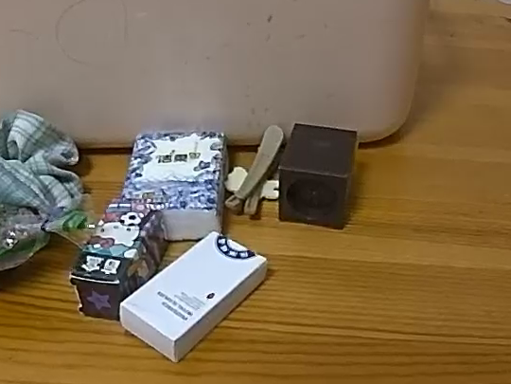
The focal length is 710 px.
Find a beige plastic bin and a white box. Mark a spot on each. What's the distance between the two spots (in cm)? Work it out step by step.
Beige plastic bin: pixel (234, 0), depth ≈ 31.5 cm
White box: pixel (191, 296), depth ≈ 29.1 cm
Difference across the image ≈ 13.5 cm
Depth difference = 31.5 − 29.1 = 2.4 cm
Total distance = √(difference across the image² + depth difference²) = √(13.5² + 2.4²) = 13.7 cm
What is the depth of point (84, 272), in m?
0.29
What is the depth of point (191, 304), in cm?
28.8
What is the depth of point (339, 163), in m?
0.33
